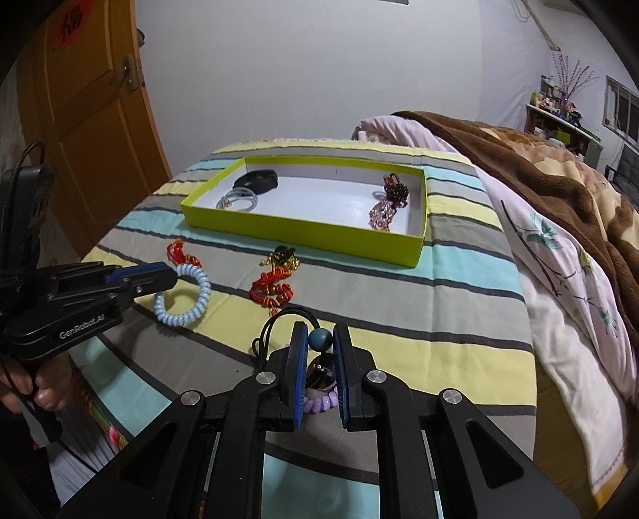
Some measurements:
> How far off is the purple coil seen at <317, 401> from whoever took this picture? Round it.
13 centimeters
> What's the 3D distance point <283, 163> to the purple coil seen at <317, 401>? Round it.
32 centimeters
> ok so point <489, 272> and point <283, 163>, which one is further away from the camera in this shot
point <283, 163>
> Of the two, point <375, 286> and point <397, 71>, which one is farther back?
point <397, 71>
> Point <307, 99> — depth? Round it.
110 centimeters
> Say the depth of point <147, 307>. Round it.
20 centimeters
